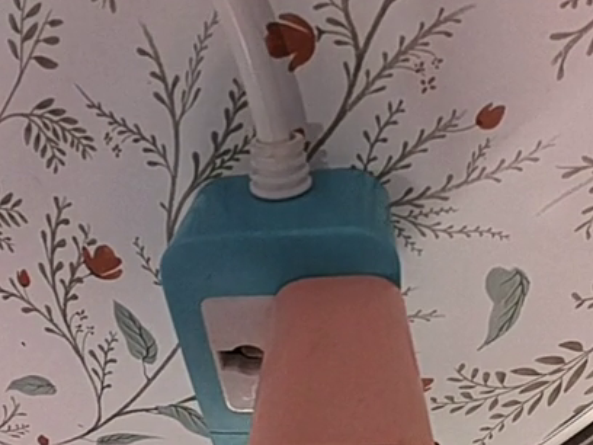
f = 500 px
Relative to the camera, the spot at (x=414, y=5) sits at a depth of 0.099 m.
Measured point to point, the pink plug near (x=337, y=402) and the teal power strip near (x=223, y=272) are 0.038 m apart.
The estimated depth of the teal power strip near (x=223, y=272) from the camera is 0.095 m.
